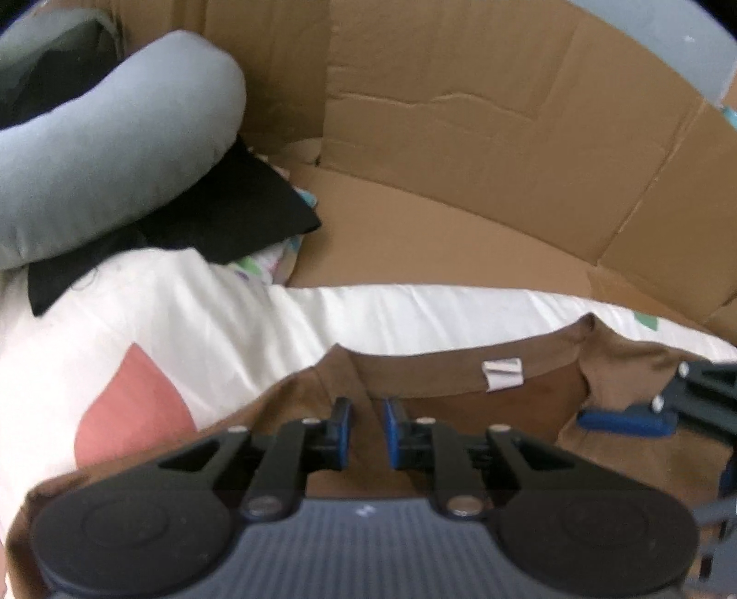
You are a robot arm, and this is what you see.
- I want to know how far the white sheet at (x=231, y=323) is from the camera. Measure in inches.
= 6.0
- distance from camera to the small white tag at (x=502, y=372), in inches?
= 7.4
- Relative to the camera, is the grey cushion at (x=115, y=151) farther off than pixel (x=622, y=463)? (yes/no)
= no
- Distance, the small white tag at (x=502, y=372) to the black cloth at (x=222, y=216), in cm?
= 19.8
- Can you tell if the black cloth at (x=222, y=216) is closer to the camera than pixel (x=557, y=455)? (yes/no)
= no
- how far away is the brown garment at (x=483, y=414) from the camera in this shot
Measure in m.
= 0.176
